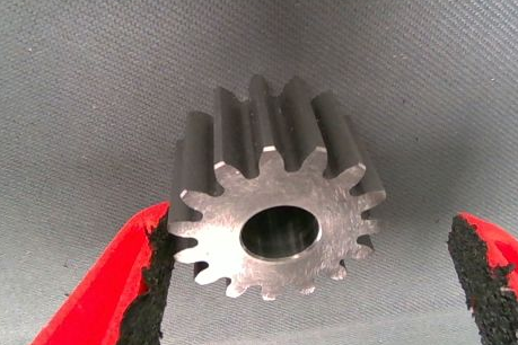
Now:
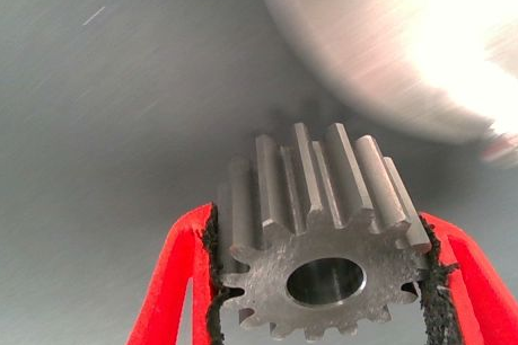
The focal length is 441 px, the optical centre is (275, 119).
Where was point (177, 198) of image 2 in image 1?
[264, 58]
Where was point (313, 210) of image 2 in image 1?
moved
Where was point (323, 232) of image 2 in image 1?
moved
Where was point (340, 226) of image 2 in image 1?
moved
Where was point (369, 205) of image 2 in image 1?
on the gripper
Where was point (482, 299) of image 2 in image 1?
on the gripper
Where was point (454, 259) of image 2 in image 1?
on the gripper
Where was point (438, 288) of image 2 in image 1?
on the gripper
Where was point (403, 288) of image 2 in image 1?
on the gripper
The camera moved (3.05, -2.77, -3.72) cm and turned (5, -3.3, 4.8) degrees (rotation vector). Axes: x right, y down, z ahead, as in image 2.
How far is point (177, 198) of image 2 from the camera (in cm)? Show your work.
Match in image 1: (264, 58)
Lens distortion: small
Corrected for the turn = (264, 58) rotated by (-5, 3.3, -4.8) degrees = (286, 97)
Shift in x = 286 - 177 = 109 px
Pixels from centre = 286 - 275 = 11 px
Depth = (focal length * move right - pixels from centre * move ahead) / shift = (441 * 3.05 - 11 * (-3.72)) / 109 = (1345.05 - (-40.92)) / 109 = 1385.97 / 109 = 12.7 cm
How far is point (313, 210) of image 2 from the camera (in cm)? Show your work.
Match in image 1: it moved, so can't triangulate
Depth by eye: about 7.3 cm
